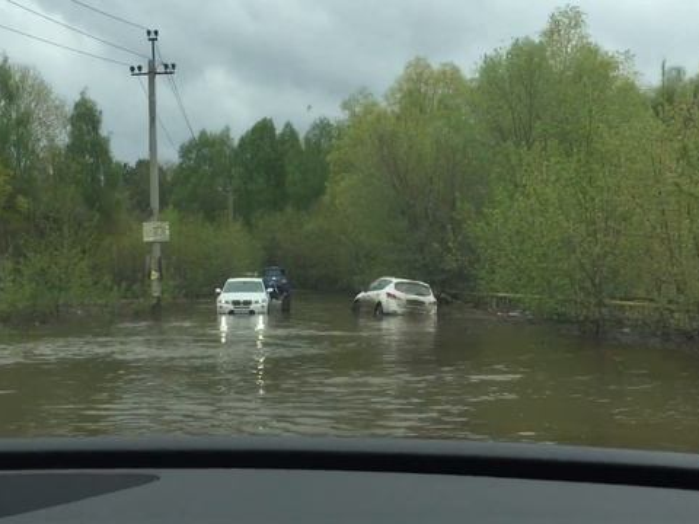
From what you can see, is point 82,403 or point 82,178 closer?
point 82,403

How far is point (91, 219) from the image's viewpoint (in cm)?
5604

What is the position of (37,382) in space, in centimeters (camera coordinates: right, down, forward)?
(-458, 176, 1485)

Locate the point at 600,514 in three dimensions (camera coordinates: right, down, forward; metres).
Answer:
(0.54, 0.54, 2.14)

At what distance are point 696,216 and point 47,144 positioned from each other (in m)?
57.0

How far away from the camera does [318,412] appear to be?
11471 mm

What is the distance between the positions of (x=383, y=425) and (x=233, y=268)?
53.5 metres

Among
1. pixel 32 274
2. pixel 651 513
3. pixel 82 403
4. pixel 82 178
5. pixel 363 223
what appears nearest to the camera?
pixel 651 513

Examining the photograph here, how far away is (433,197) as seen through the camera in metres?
46.6

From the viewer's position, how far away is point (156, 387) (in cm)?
1397

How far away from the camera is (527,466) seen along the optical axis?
2450 millimetres

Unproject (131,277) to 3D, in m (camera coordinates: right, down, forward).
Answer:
(-11.29, 0.79, 52.48)

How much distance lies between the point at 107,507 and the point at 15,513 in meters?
0.24

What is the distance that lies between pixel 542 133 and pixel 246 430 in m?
35.5

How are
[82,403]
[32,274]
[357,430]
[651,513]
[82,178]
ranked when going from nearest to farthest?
[651,513] < [357,430] < [82,403] < [32,274] < [82,178]

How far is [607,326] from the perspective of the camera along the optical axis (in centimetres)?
2434

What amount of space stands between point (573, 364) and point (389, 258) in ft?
100.0

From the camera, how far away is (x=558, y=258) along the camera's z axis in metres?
24.6

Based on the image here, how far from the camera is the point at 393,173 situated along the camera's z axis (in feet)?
157

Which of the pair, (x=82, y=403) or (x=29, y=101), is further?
(x=29, y=101)

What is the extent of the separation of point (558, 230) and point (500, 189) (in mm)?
9787

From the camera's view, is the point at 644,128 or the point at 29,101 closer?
the point at 644,128

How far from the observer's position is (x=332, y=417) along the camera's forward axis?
11155 millimetres
